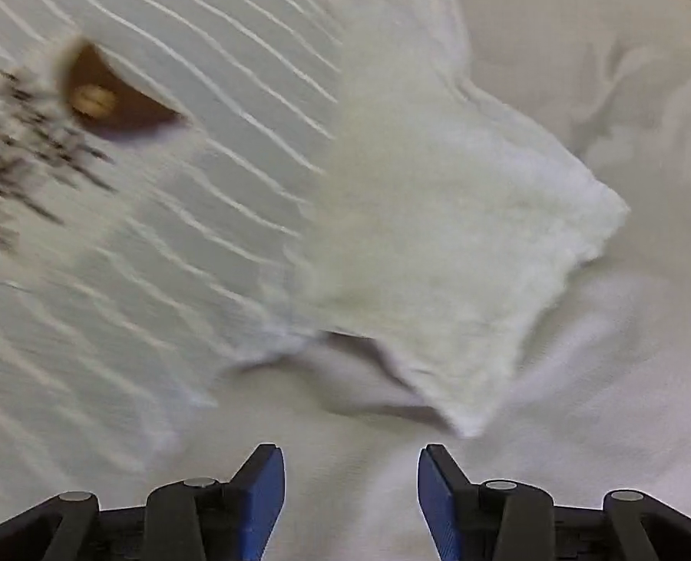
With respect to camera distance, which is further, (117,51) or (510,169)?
(510,169)

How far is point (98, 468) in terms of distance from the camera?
6.23 inches

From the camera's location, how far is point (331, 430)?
212 mm

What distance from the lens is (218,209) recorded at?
232 millimetres

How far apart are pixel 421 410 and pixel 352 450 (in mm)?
41

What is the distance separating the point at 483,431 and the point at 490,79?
0.786 ft

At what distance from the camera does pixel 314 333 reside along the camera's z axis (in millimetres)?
228

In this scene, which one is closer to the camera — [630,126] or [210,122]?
[210,122]

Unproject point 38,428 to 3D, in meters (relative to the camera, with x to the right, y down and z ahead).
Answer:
(-0.094, 0.043, 0.154)

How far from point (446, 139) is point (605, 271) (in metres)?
0.117

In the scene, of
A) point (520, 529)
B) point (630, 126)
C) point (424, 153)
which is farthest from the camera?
point (630, 126)

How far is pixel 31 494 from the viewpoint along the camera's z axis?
0.467 ft

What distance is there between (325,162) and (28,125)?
13.5 cm

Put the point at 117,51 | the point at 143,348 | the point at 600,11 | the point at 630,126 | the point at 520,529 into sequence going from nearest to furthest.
the point at 520,529
the point at 143,348
the point at 117,51
the point at 630,126
the point at 600,11

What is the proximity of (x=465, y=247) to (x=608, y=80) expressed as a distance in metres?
0.294

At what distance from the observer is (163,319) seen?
19.6 centimetres

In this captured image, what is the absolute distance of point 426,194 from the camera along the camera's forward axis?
0.288 metres

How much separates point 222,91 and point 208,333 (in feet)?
0.406

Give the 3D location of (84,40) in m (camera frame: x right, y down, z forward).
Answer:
(-0.122, -0.117, 0.239)

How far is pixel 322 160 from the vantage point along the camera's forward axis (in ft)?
0.882

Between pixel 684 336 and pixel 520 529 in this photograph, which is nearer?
pixel 520 529

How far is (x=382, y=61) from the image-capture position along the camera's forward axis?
31.8 cm

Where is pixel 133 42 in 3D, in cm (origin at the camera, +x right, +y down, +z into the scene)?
(-10.2, -11.7, 25.1)
